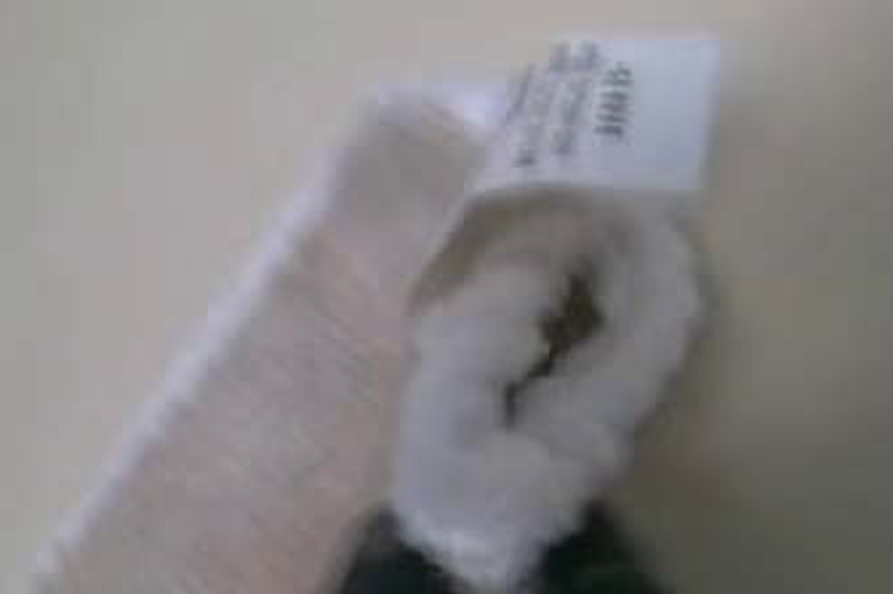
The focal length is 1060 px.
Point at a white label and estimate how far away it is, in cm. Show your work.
Pixel: (611, 113)
Edge pixels: (505, 119), (710, 119)
Size in pixels = 710 − 505 = 205 px
Physical size ≈ 2.1 cm
Depth = focal length × physical size ÷ size in pixels = 1060 × 2.1 ÷ 205 = 10.9 cm
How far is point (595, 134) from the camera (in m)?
0.102
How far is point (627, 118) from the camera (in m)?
0.104
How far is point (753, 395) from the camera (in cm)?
9.5
